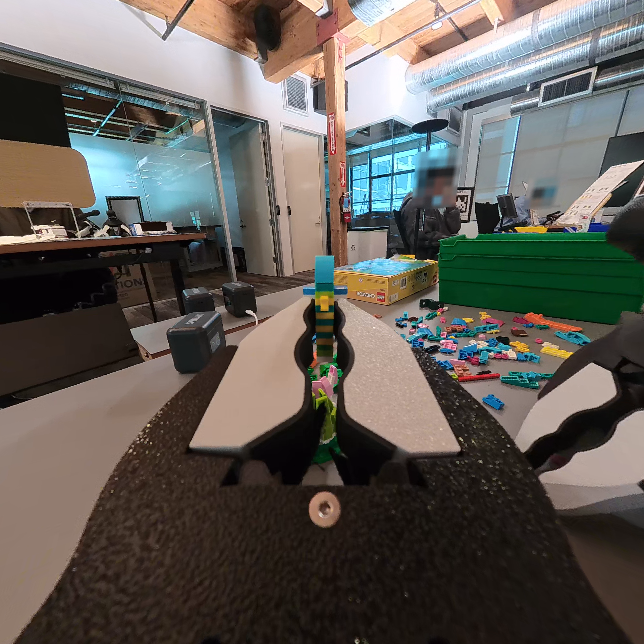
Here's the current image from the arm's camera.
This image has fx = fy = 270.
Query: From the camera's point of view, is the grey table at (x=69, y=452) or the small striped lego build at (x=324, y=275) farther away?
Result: The grey table is the farther one.
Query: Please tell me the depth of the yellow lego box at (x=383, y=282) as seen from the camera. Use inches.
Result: About 22.2 inches.
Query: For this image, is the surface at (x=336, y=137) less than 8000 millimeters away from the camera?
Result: yes
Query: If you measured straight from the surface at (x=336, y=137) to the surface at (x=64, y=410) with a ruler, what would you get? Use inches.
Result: roughly 159.2 inches
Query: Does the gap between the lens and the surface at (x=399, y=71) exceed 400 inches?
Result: no
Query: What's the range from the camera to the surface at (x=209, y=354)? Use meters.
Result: The surface at (x=209, y=354) sits about 0.340 meters away.
